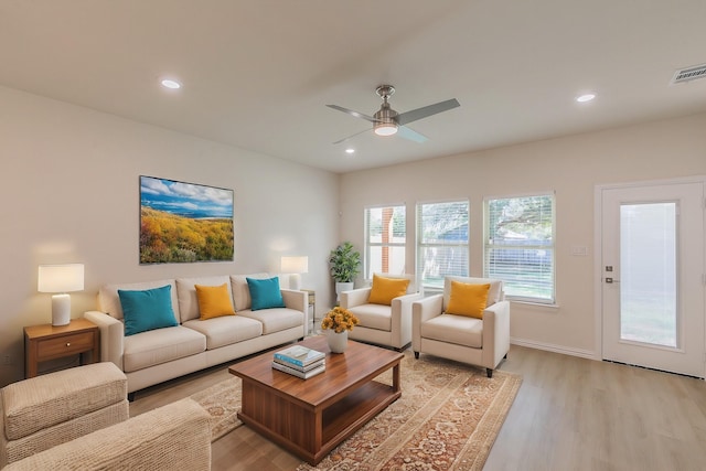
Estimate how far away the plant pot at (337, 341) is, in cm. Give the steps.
Edge pixels: (333, 329), (333, 353)
Real size ~ 20.3 cm
Size in pixels = 353 - 329 = 24 px
Focal length ~ 330 px
Depth = focal length * real size / size in pixels = 330 * 20.3 / 24 = 279.1 cm
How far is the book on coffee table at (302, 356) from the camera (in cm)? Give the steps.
Edge pixels: (276, 352), (322, 360)
Real size ~ 35.2 cm
Size in pixels = sqrt((322 - 276)**2 + (360 - 352)**2) = 47 px
Depth = focal length * real size / size in pixels = 330 * 35.2 / 47 = 247.1 cm
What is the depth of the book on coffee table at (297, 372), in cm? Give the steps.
Edge pixels: (272, 367), (325, 369)
Real size ~ 39.3 cm
Size in pixels = sqrt((325 - 272)**2 + (369 - 367)**2) = 53 px
Depth = focal length * real size / size in pixels = 330 * 39.3 / 53 = 244.7 cm
